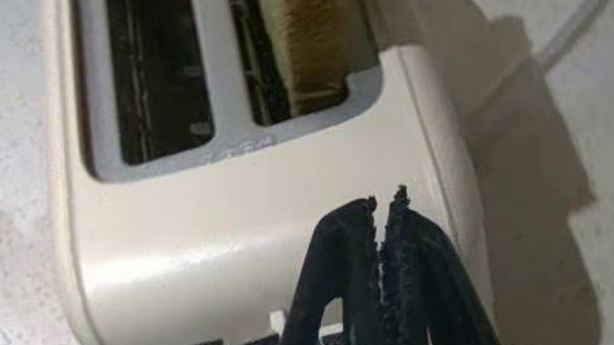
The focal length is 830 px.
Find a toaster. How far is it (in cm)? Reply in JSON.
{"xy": [198, 178], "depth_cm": 24.5}
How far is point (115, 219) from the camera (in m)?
0.24
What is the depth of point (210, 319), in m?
0.24
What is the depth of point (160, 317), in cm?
23.9
